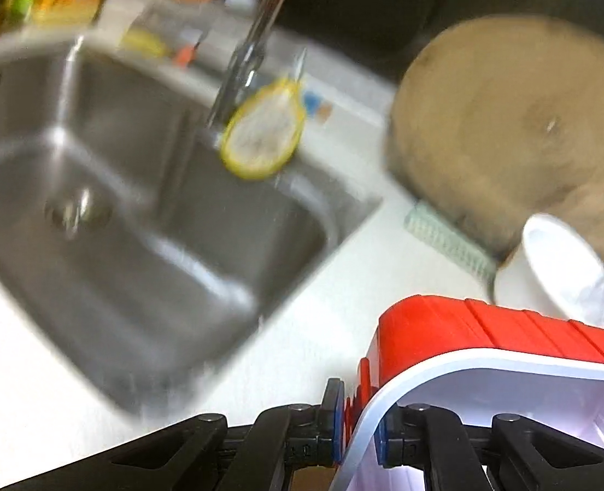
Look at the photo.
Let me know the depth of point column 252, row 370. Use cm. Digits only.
22.8
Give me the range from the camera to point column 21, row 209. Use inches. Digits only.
21.2
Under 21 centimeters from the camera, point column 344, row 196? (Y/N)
N
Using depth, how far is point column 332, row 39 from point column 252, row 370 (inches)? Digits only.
19.7
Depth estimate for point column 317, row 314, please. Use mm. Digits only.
288
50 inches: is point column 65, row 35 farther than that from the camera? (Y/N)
N
